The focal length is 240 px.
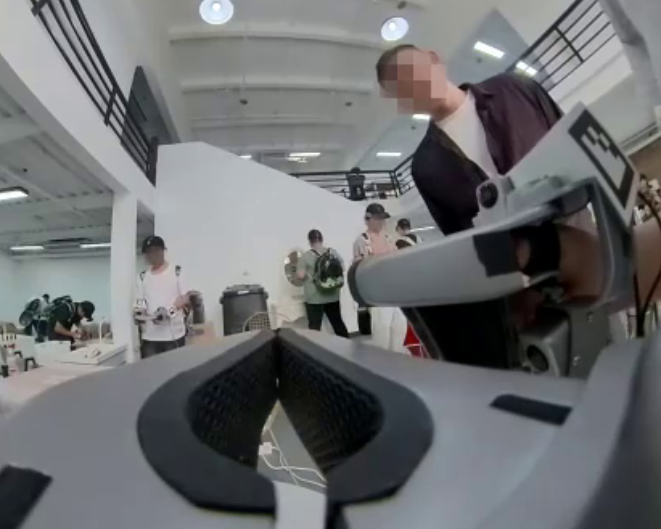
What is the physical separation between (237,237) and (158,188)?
1.619 m

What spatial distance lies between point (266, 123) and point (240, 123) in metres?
0.773

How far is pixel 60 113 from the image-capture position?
0.874 m

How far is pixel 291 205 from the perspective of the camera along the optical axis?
4.001 m

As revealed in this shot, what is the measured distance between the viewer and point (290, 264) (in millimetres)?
3811

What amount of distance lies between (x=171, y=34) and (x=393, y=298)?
20.204 feet

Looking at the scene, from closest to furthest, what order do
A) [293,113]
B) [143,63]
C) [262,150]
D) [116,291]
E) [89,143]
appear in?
[89,143]
[116,291]
[143,63]
[293,113]
[262,150]

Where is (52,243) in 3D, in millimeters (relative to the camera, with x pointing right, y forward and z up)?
(-6245, 3306, 149)

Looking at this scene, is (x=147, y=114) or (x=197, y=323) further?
(x=147, y=114)

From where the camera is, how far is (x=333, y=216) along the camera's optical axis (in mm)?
4282

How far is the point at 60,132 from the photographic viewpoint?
98.3 centimetres

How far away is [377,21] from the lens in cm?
394.3

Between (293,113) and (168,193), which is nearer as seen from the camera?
(168,193)

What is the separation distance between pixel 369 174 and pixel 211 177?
473.9 centimetres

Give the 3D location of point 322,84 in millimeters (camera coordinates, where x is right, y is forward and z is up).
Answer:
(-21, 5247, 4634)

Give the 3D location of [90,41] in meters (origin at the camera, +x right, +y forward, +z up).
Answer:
(-2.444, 1.049, 2.312)

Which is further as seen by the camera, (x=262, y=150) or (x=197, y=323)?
(x=262, y=150)

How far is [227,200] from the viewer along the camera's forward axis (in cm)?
359.4

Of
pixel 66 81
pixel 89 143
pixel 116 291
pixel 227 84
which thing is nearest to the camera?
pixel 66 81

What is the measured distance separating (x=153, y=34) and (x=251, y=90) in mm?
2748

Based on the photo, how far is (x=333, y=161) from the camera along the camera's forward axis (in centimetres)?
818.7

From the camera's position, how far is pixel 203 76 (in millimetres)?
4027

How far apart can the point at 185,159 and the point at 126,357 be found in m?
3.262
